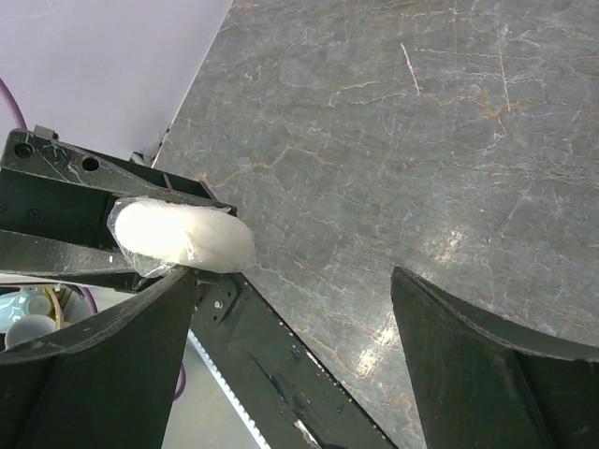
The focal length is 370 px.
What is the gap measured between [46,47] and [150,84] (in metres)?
0.161

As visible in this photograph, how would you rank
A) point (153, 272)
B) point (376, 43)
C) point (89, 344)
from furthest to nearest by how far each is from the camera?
point (376, 43) → point (153, 272) → point (89, 344)

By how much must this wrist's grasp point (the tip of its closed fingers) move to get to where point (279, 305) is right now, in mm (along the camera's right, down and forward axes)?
(-20, 75, 289)

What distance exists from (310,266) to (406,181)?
5.58 inches

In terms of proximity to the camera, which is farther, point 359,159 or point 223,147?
point 223,147

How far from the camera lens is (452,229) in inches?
13.14

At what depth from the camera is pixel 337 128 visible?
43.1cm

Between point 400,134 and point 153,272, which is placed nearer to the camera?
point 153,272

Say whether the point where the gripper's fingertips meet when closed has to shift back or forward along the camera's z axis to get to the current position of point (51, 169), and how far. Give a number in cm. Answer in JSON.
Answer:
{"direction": "forward", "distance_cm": 3.3}

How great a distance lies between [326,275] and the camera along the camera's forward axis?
0.406 metres

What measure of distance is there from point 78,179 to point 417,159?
298mm

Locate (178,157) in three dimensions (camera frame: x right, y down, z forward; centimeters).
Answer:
(-20.2, -11.5, 61.9)

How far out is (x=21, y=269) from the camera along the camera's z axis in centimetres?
17.5

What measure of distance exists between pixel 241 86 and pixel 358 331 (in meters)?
0.392

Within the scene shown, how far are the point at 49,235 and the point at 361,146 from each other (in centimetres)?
30.9

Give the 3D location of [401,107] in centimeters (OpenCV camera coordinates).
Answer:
(10.9, -12.5, 38.6)

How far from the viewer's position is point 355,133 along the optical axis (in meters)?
0.415

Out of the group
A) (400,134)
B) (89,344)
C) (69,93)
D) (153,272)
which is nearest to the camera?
(89,344)

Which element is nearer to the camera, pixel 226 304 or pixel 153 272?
pixel 153 272

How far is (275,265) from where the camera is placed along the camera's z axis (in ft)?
1.484

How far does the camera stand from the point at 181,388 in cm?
51.3

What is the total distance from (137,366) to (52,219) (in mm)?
142

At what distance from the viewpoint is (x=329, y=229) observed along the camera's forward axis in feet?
1.357

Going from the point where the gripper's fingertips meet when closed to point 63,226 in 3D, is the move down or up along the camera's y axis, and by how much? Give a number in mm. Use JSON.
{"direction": "up", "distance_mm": 20}

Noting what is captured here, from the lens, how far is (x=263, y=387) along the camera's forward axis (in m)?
0.426

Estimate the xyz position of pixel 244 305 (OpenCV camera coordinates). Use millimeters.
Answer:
(-68, 102, 468)

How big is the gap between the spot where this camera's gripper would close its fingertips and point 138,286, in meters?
0.105
